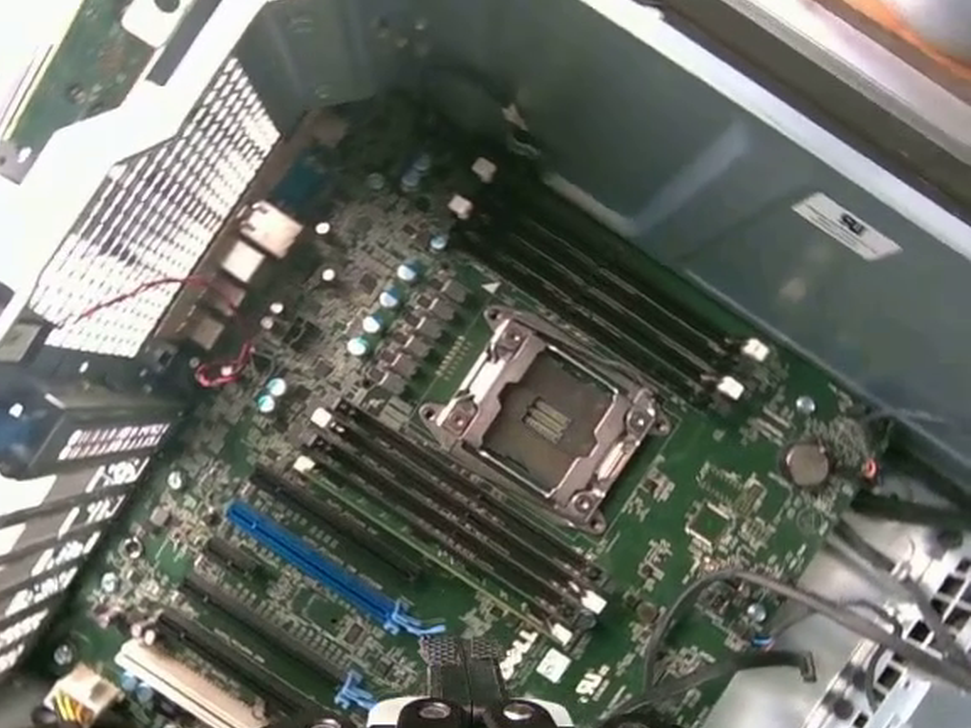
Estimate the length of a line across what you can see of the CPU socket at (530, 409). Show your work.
True span: about 8.5 cm
Endpoints: (467, 375), (627, 462)
Span in the image = sqrt((627 - 467)^2 + (462 - 375)^2) = 182 px
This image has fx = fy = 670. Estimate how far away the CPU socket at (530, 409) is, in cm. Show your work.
Depth = focal length * true span / span in the image = 670 * 8.5 / 182 = 31.3 cm
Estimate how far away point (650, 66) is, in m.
0.192
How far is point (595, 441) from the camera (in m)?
0.312
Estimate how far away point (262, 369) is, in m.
0.316
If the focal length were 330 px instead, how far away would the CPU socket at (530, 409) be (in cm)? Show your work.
Depth = focal length * true span / span in the image = 330 * 8.5 / 182 = 15.4 cm
